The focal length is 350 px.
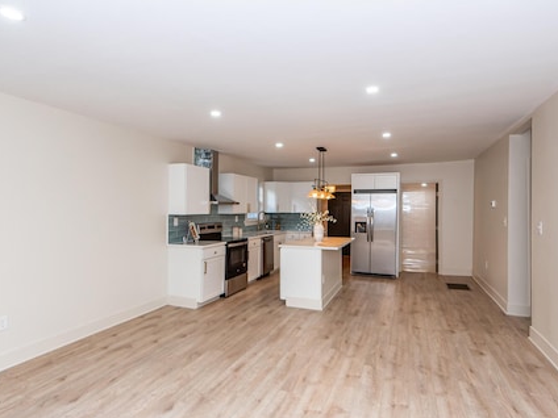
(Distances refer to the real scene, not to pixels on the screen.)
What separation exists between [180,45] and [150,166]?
2.88m

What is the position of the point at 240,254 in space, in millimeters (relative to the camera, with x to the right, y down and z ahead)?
(-655, 796, 6020)

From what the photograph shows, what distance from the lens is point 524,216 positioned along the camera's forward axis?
4390 millimetres

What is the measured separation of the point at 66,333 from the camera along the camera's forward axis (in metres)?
3.67

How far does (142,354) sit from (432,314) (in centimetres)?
357

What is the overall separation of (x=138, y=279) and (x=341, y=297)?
3032 millimetres

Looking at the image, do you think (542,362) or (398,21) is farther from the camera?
(542,362)

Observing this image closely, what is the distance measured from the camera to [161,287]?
5.05 m

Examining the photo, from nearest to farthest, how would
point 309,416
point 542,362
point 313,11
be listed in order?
point 313,11, point 309,416, point 542,362

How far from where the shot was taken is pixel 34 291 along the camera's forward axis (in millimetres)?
3434

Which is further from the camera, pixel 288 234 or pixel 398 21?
pixel 288 234

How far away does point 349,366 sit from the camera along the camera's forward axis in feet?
10.2

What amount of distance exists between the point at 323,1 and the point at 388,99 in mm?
1690

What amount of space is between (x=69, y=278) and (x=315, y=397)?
285 cm

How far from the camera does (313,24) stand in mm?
1992

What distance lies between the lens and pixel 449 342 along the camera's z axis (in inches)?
141

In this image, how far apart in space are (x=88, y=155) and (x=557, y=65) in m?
4.37

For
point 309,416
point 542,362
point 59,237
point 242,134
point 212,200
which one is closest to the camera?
point 309,416

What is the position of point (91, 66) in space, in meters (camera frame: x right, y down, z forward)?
(-1.33, -1.01, 2.62)

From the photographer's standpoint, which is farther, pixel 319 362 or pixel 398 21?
pixel 319 362

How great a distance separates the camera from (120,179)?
441cm

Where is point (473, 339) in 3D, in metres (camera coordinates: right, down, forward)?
(2.08, 1.41, 3.64)

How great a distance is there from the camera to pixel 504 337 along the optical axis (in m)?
3.70
